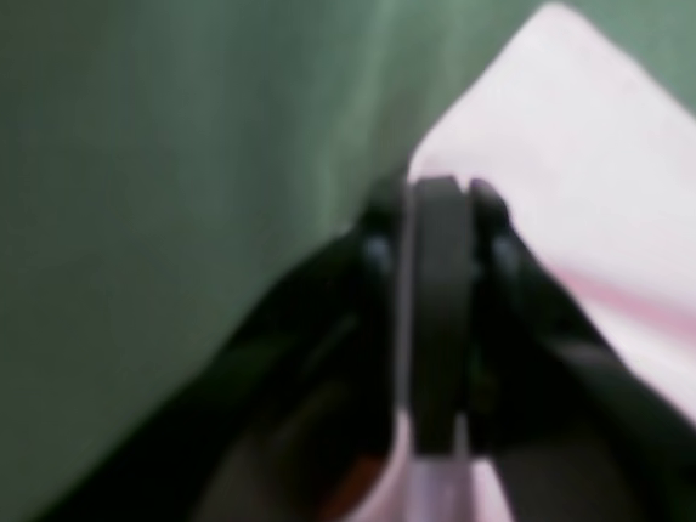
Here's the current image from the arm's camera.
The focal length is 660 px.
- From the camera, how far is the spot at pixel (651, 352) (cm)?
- 13.4 cm.
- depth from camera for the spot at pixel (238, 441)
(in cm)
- 6.4 cm.
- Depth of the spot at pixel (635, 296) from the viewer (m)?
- 0.134 m.
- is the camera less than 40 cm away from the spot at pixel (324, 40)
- Yes.
